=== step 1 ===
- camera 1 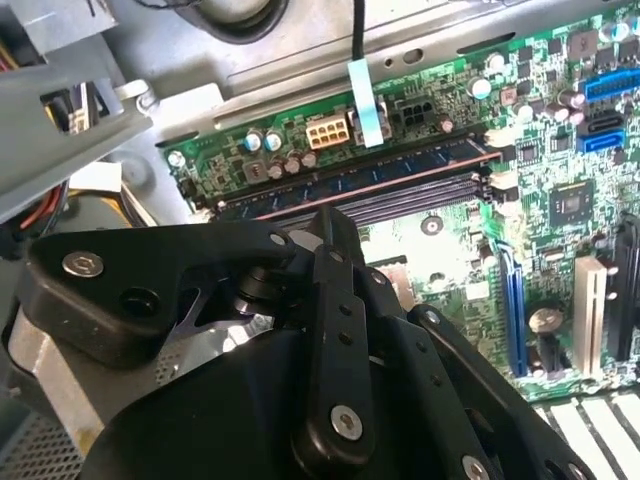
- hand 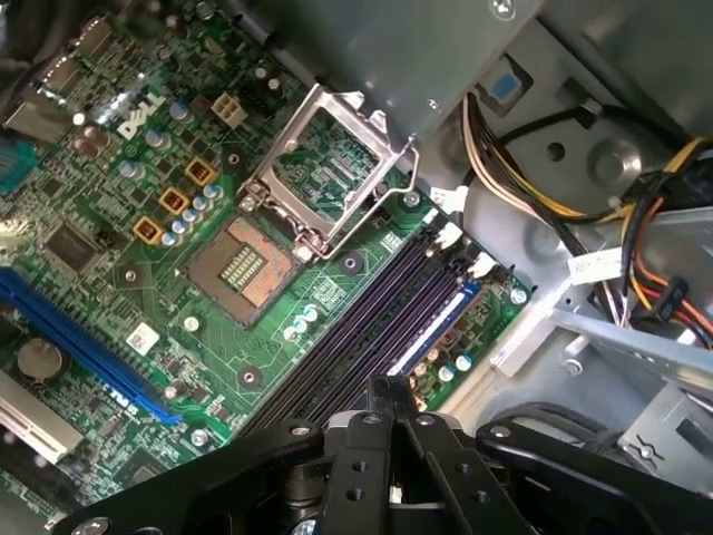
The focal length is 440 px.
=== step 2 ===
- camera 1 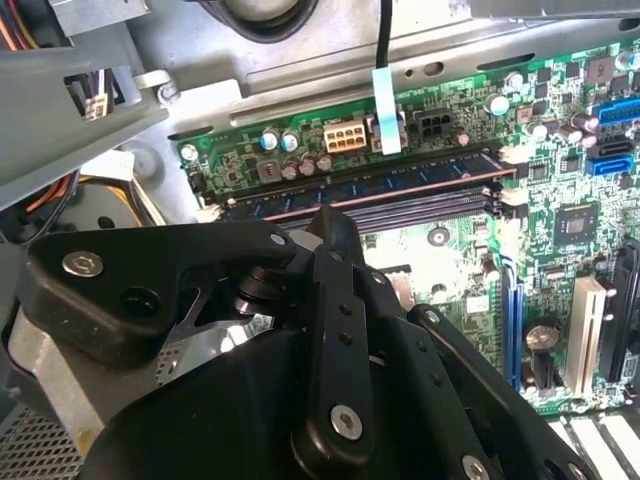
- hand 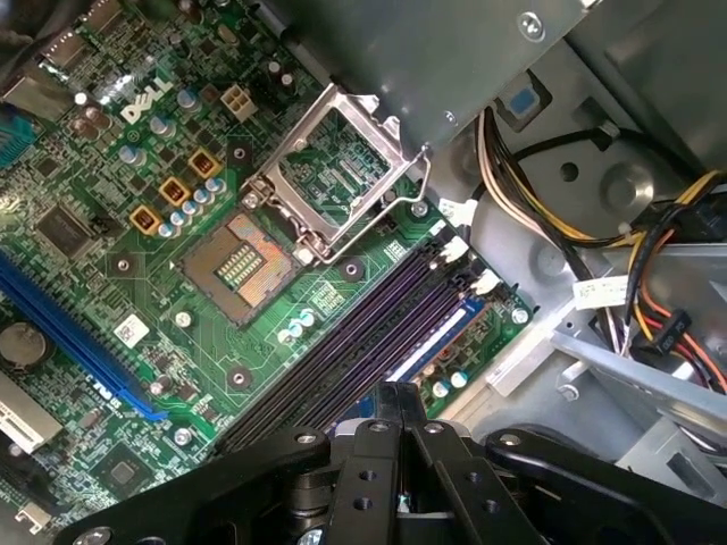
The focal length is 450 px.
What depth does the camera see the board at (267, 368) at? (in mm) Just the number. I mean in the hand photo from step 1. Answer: 217
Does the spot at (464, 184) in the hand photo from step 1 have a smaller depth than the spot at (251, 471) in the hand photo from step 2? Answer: No.
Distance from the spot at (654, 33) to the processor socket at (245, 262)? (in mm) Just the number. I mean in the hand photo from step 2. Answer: 199
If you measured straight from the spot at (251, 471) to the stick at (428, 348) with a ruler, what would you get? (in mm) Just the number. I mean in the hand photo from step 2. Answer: 120
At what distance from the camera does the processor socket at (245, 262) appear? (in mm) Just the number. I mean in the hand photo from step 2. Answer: 210
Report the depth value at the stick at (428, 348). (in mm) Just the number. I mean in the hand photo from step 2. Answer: 203
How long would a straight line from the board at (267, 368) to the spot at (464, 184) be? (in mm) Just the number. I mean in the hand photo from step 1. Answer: 132
